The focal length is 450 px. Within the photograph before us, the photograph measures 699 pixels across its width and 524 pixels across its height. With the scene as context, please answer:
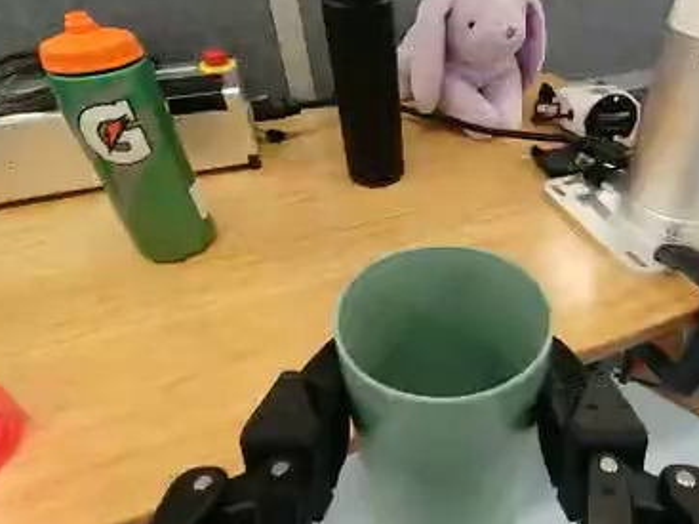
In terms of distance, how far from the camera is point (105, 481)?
336mm

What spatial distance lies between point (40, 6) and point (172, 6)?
0.506ft

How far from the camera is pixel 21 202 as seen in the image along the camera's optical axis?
2.071 ft

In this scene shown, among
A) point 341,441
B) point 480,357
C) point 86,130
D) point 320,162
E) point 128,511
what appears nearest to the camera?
point 341,441

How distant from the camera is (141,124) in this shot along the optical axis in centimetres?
42.3

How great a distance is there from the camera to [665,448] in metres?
0.850

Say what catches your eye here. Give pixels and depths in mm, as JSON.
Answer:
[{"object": "green cup", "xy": [442, 511], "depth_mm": 155}, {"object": "purple plush rabbit", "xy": [486, 48], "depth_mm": 578}, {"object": "wooden tabletop", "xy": [250, 326], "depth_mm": 421}]

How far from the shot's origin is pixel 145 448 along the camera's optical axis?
13.76 inches

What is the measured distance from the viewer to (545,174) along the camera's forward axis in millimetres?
552

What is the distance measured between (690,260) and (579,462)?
35.5 centimetres

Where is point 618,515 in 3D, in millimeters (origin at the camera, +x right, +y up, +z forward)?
(64, -61, 97)

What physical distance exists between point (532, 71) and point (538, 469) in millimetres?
773

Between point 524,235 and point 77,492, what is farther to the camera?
point 524,235

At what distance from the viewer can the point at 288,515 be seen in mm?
115

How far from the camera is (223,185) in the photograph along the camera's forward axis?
613 millimetres

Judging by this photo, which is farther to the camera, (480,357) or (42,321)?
(42,321)

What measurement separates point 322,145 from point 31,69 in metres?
0.364

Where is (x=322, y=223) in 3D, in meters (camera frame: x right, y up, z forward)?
(-0.026, 0.042, 0.527)
